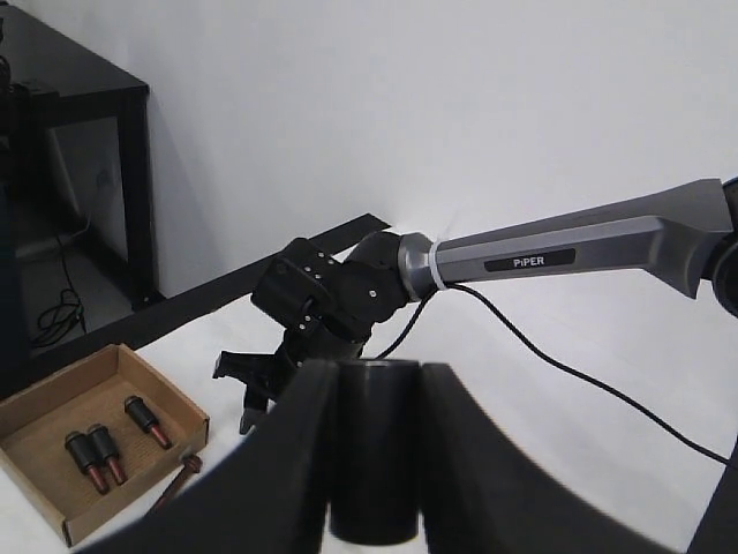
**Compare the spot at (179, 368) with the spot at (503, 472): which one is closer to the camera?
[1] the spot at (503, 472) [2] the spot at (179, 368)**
[1] the spot at (503, 472)

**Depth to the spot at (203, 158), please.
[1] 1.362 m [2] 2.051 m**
[1] 1.362 m

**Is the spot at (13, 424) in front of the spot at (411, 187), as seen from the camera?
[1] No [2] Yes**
[2] Yes

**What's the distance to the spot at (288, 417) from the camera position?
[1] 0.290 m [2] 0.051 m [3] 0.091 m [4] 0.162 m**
[3] 0.091 m

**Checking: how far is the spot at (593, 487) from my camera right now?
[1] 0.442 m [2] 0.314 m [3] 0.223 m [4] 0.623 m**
[4] 0.623 m

